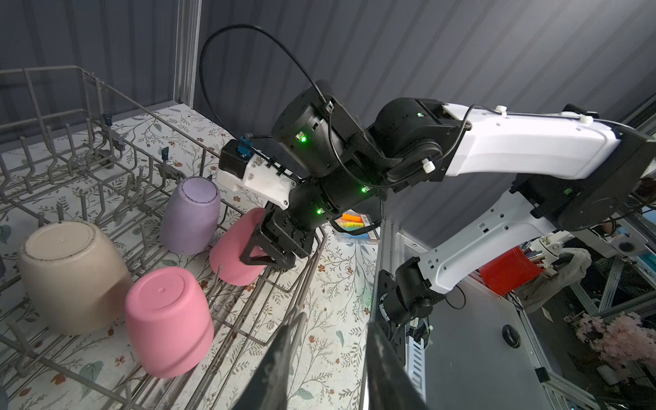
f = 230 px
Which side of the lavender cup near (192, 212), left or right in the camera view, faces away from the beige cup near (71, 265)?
right

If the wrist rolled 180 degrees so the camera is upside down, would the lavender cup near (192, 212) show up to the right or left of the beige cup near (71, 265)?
left

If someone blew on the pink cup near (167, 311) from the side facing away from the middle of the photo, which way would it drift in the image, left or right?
right

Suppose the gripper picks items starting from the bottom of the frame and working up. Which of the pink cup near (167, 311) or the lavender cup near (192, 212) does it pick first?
the pink cup

